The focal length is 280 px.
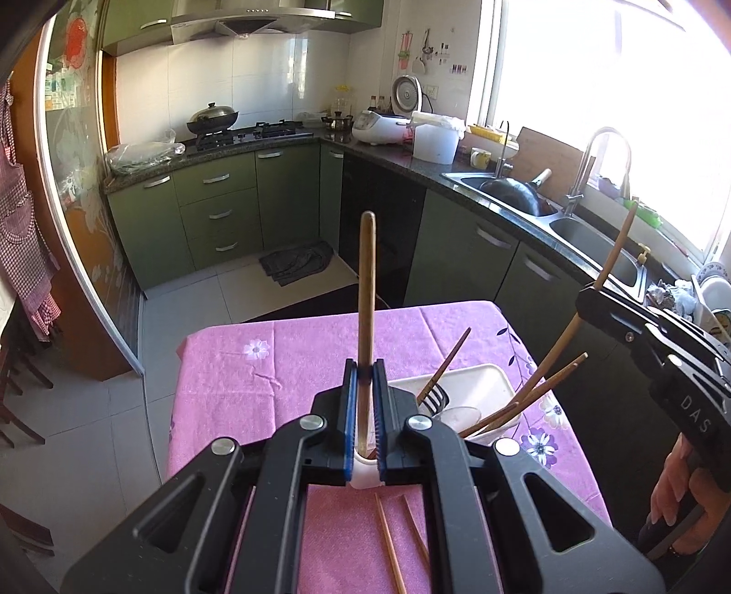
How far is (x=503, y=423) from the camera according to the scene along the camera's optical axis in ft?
0.634

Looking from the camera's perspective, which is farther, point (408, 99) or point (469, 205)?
point (408, 99)

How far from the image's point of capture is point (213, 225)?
1445 millimetres

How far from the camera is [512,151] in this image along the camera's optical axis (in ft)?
3.492

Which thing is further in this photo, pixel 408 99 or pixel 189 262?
pixel 189 262

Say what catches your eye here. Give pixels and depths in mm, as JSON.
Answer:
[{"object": "upright wooden chopstick", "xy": [367, 293], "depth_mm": 112}, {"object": "desk", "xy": [283, 379], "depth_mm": 384}, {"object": "white plastic bin", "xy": [484, 379], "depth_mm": 231}]

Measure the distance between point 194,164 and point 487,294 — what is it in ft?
4.898

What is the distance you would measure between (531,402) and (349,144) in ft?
4.743

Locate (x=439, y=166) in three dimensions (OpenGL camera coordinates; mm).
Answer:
(327, 570, -1075)

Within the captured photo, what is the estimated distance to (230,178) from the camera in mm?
1331

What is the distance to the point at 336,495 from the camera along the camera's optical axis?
26.9 cm

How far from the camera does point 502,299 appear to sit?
2.701 feet

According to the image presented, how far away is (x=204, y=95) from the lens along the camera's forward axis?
127.9 centimetres

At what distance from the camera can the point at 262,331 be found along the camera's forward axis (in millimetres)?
448

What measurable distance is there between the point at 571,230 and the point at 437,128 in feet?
2.246

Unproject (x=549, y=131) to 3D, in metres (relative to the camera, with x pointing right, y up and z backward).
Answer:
(0.923, 0.832, -0.973)

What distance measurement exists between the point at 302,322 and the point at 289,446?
409 millimetres
